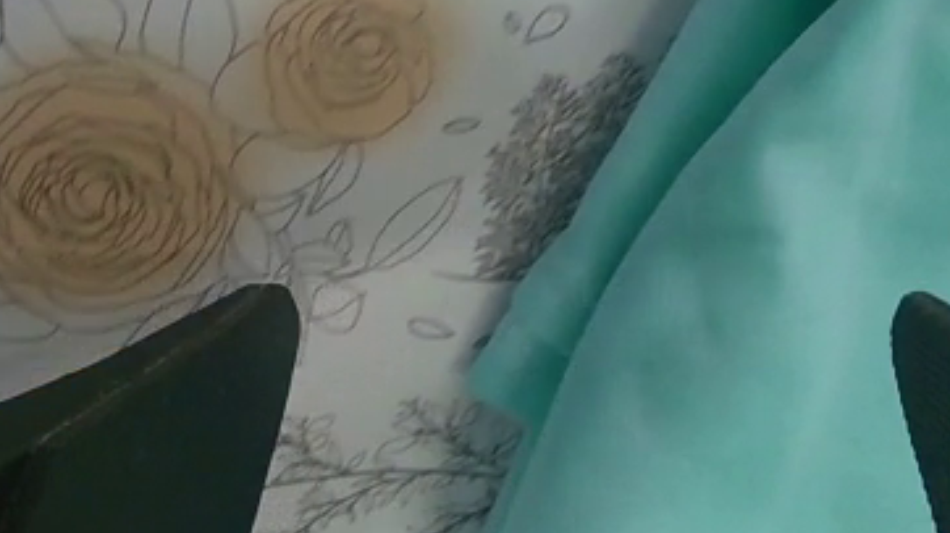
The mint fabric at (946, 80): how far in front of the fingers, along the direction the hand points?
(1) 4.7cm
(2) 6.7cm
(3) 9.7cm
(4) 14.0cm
(1) 4.7cm

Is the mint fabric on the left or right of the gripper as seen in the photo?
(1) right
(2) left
(1) right

